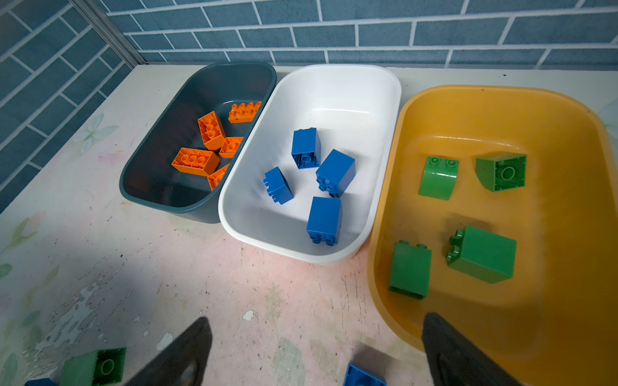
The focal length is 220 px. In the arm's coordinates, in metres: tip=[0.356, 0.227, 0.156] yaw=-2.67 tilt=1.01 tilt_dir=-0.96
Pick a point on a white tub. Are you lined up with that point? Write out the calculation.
White tub: at (342, 99)
Where the gripper would land if lowered vertically: (343, 332)
Error right in the picture ≈ 0.022 m
Error up in the picture ≈ 0.282 m
Picture right, in the arm's axes = (cos(yaw), sin(yaw)) = (cos(-2.67), sin(-2.67)) = (-0.891, -0.454)
Picture up, in the arm's axes = (-sin(yaw), cos(yaw)) = (0.454, -0.891)
Move = error right · picture right + error up · picture up = 0.022 · (-0.891, -0.454) + 0.282 · (0.454, -0.891) = (0.108, -0.261) m
Goal = tip + move = (0.356, 0.227) + (0.108, -0.261) = (0.464, -0.034) m
Distance to move = √(0.108² + (-0.261)²) = 0.282 m
Lined up (within 0.02 m)? 0.282 ≥ 0.02, so no
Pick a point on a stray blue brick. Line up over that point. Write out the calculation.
Stray blue brick: at (335, 173)
Where the gripper would land if lowered vertically: (343, 332)
Error right in the picture ≈ 0.006 m (measured parallel to the ground, though from here the point appears left of the landing spot)
Error up in the picture ≈ 0.151 m
Picture right, in the arm's axes = (cos(yaw), sin(yaw)) = (cos(-2.67), sin(-2.67)) = (-0.891, -0.454)
Picture up, in the arm's axes = (-sin(yaw), cos(yaw)) = (0.454, -0.891)
Move = error right · picture right + error up · picture up = 0.006 · (-0.891, -0.454) + 0.151 · (0.454, -0.891) = (0.063, -0.137) m
Goal = tip + move = (0.356, 0.227) + (0.063, -0.137) = (0.419, 0.090) m
Distance to move = √(0.063² + (-0.137)²) = 0.151 m
Lined up before moving (within 0.02 m)? 0.151 ≥ 0.02, so no
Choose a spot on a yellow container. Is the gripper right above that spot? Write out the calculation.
Yellow container: at (539, 320)
Where the gripper would land if lowered vertically: (343, 332)
Error right in the picture ≈ 0.170 m
Error up in the picture ≈ 0.006 m
Picture right, in the arm's axes = (cos(yaw), sin(yaw)) = (cos(-2.67), sin(-2.67)) = (-0.891, -0.454)
Picture up, in the arm's axes = (-sin(yaw), cos(yaw)) = (0.454, -0.891)
Move = error right · picture right + error up · picture up = 0.170 · (-0.891, -0.454) + 0.006 · (0.454, -0.891) = (-0.149, -0.083) m
Goal = tip + move = (0.356, 0.227) + (-0.149, -0.083) = (0.207, 0.144) m
Distance to move = √((-0.149)² + (-0.083)²) = 0.171 m
Lined up (within 0.02 m)? 0.171 ≥ 0.02, so no
